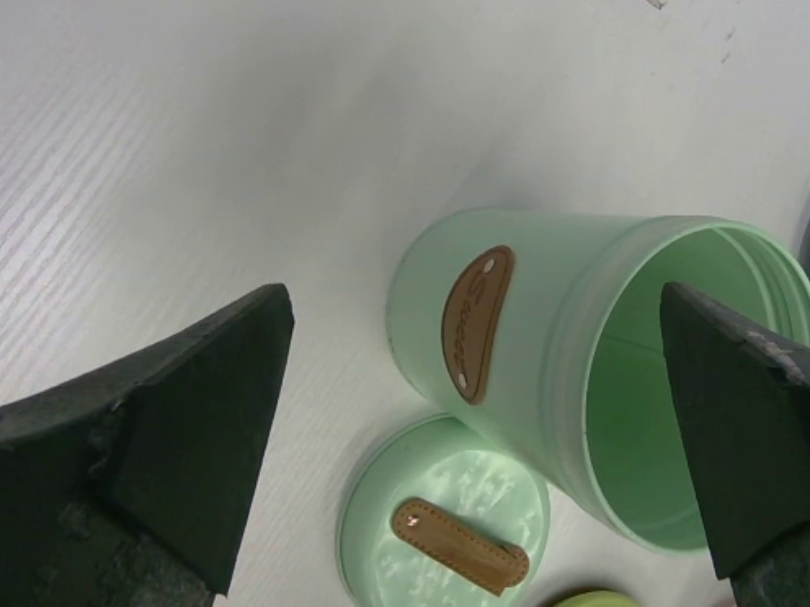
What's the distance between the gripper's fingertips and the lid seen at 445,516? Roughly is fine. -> Roughly 19 centimetres
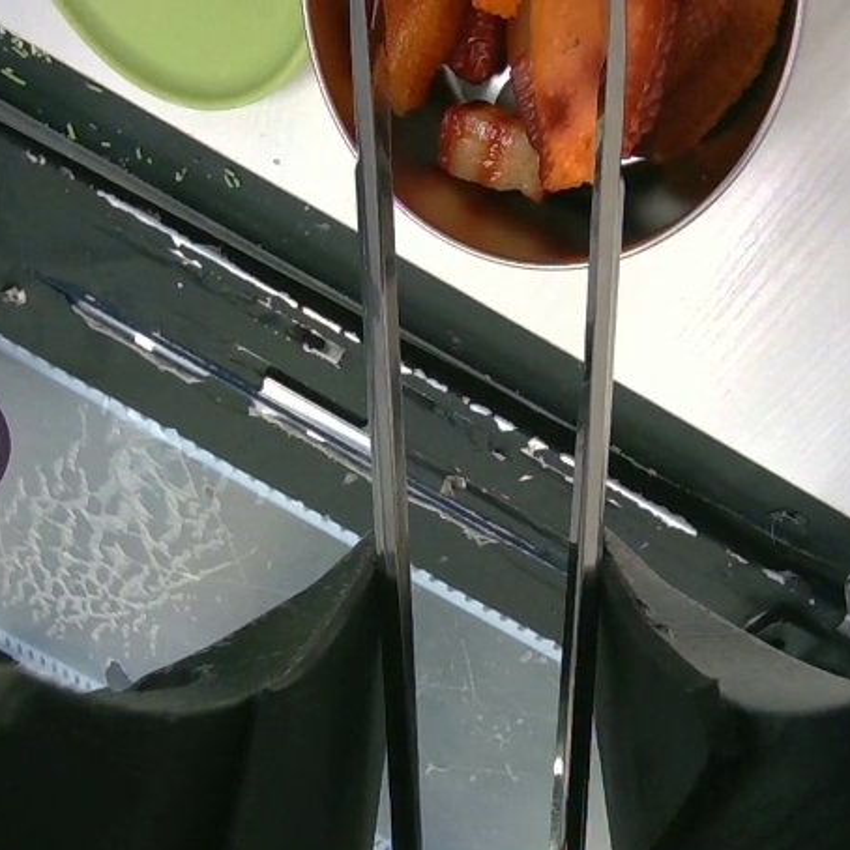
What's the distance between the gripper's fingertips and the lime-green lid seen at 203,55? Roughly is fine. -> Roughly 20 centimetres
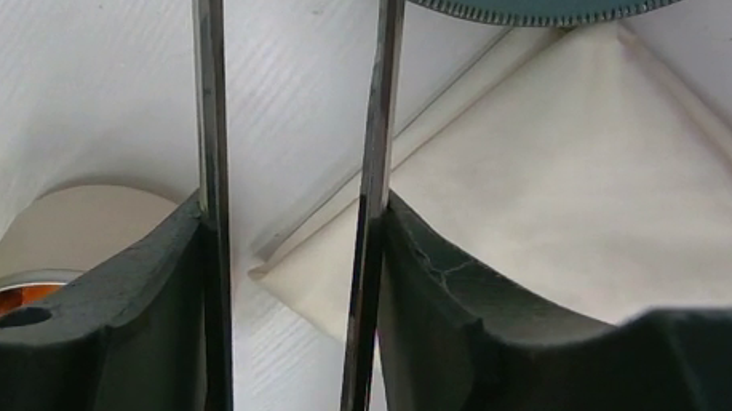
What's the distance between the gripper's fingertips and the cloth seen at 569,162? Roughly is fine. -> Roughly 15 centimetres
